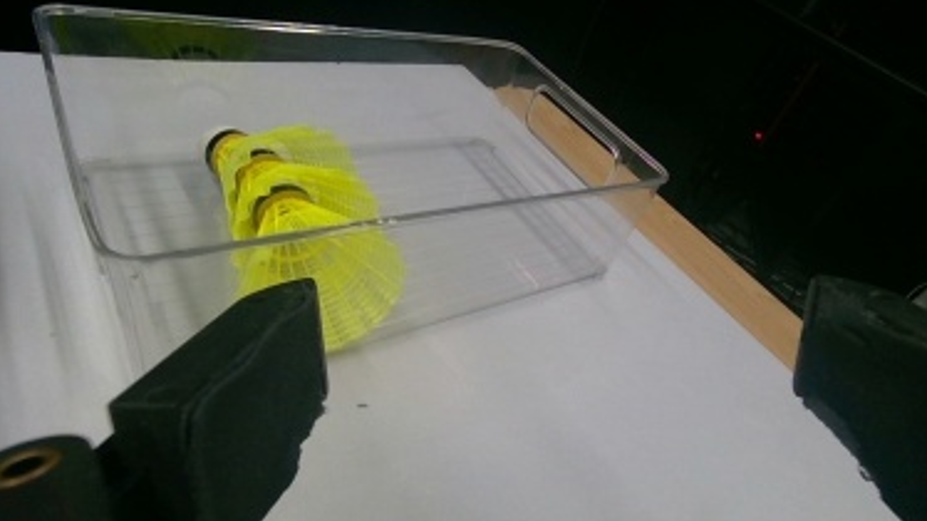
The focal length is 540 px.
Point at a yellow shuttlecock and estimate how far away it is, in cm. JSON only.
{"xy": [293, 189], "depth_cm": 22.5}
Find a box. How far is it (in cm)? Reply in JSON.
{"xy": [514, 184], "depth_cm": 38.6}
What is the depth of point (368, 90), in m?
0.339
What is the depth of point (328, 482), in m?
0.196
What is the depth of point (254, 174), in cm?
22.8
